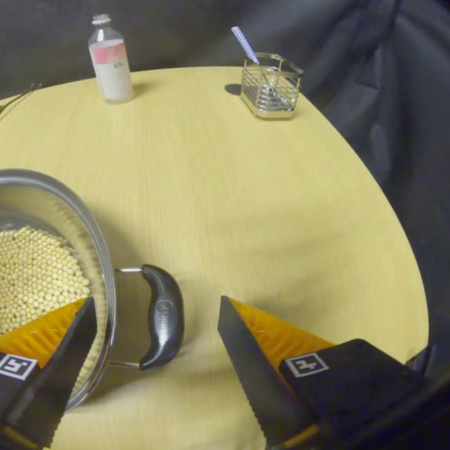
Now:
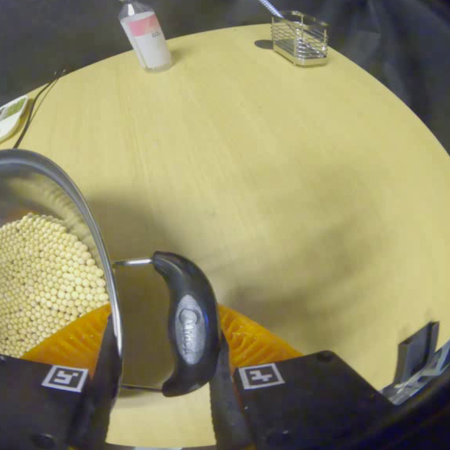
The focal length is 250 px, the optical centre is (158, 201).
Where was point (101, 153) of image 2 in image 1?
hidden
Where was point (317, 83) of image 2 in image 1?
[276, 139]
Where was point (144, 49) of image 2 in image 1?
[104, 79]
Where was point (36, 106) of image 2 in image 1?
[2, 115]
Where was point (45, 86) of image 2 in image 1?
[18, 96]
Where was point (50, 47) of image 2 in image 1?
[34, 59]
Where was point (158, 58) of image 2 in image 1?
[116, 90]
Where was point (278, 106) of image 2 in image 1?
[211, 158]
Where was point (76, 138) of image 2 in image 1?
[16, 156]
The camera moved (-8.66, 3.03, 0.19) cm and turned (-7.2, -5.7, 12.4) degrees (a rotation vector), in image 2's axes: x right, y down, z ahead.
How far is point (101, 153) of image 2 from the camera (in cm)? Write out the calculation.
Match in image 1: hidden, so can't triangulate
Estimated depth ~ 33.5 cm
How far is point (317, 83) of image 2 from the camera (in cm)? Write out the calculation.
Match in image 1: (276, 139)
Lens distortion: too large to triangulate
Estimated depth ~ 30.0 cm
